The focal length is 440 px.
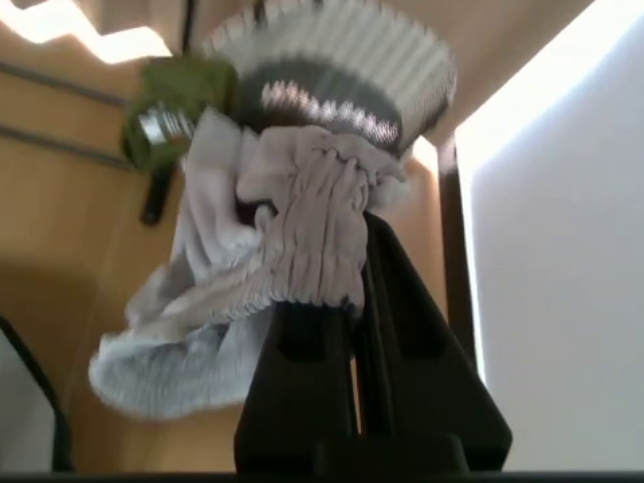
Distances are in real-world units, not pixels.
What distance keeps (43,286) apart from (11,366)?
0.355 m

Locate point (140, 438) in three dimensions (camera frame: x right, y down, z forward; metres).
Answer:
(-0.331, 0.358, 0.782)

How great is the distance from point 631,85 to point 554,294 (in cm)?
44.4

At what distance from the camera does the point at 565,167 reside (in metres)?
0.974

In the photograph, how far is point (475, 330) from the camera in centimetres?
106.8

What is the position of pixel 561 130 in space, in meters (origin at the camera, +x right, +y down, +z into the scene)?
(0.548, -0.253, 1.008)

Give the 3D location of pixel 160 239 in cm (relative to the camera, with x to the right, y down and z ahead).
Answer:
(-33.4, -0.4, 89.6)

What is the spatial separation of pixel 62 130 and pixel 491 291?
1039 mm

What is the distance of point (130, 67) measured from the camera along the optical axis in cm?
101.1

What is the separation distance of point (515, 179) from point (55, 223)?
1.046 meters

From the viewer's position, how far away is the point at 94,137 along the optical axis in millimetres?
923

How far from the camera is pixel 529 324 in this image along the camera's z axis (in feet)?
3.145

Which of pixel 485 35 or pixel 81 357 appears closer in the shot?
pixel 81 357

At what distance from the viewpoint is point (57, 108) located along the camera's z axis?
919 millimetres

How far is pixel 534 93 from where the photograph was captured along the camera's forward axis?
43.29 inches

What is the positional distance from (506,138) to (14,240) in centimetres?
115.1

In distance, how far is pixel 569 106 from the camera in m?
1.000

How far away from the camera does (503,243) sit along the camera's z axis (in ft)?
3.564

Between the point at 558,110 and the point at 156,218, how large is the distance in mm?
935

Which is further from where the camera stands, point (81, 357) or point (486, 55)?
point (486, 55)

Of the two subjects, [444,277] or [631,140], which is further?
[444,277]
